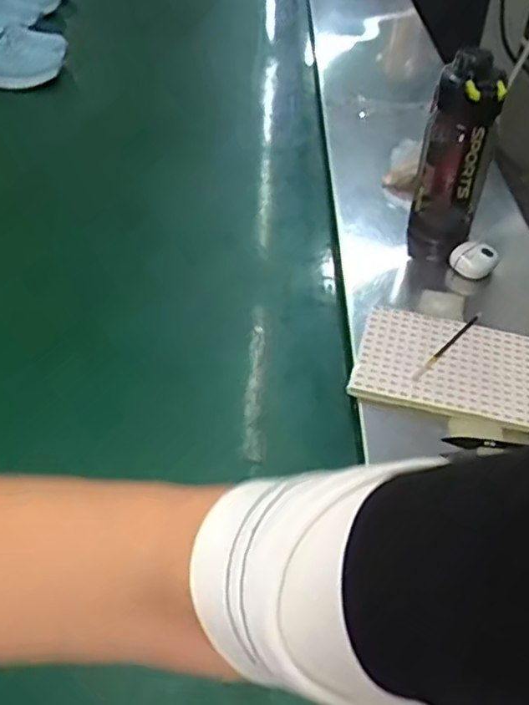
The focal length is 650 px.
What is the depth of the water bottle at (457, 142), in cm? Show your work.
Opposite edges: (481, 47), (430, 261)
Actual span ≈ 23.5 cm
Apparent span = √((481 - 430)² + (261 - 47)²) = 220 px
Depth = focal length × actual span / apparent span = 650 × 23.5 / 220 = 69.4 cm
